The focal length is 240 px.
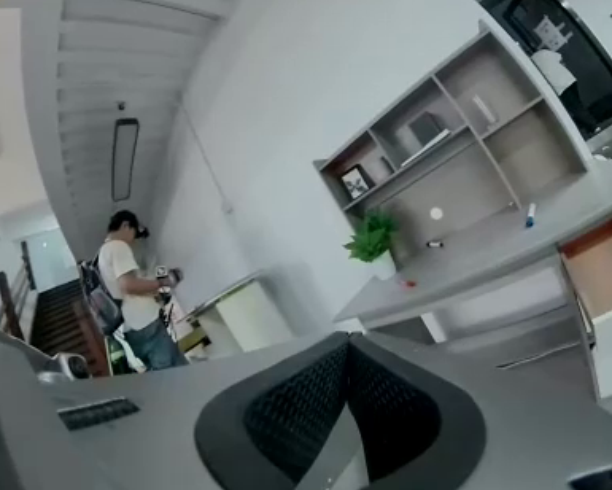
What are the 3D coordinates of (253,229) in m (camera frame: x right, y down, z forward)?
(-0.391, -0.108, 1.799)

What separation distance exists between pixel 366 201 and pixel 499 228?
604mm

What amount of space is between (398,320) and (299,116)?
1101 millimetres

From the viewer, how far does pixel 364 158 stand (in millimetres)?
1019

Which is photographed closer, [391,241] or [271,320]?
[391,241]

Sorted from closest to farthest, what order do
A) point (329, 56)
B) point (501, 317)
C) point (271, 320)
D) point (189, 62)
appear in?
point (501, 317)
point (329, 56)
point (271, 320)
point (189, 62)

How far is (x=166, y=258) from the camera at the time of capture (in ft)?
12.420

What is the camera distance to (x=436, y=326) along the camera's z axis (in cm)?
104.6

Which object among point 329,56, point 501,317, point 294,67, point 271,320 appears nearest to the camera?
point 501,317

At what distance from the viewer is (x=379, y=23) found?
74.0cm

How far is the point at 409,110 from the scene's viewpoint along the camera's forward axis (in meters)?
0.808

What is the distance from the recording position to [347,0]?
777 mm

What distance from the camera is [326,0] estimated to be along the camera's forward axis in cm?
83.7

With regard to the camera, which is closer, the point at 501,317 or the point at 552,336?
the point at 552,336

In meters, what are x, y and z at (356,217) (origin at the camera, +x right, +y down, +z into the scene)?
(0.233, -0.126, 1.080)

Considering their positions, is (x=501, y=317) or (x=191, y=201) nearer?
(x=501, y=317)

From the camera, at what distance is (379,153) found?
3.177 ft

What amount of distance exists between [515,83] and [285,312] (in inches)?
76.96

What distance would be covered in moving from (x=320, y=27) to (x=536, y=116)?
3.528ft

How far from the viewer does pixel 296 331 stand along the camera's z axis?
6.227 ft

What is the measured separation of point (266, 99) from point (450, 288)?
4.604 feet

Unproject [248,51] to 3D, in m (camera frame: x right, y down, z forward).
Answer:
(-0.424, -1.232, 1.276)

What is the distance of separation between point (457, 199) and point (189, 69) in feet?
7.894
